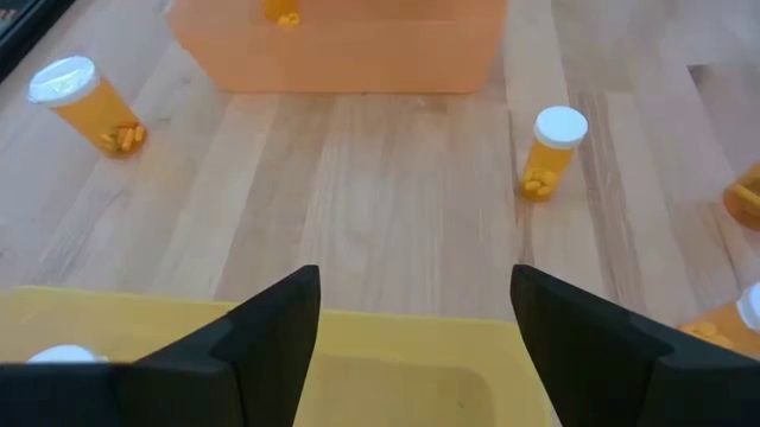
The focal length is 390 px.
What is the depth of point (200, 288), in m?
0.245
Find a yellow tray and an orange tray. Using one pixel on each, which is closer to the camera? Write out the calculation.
Yellow tray: pixel (391, 355), depth ~ 21.2 cm
Orange tray: pixel (344, 53), depth ~ 28.6 cm
Compare the depths: 21.2 < 28.6
Answer: yellow tray
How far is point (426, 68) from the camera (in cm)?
29.0
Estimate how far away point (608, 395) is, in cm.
6.8
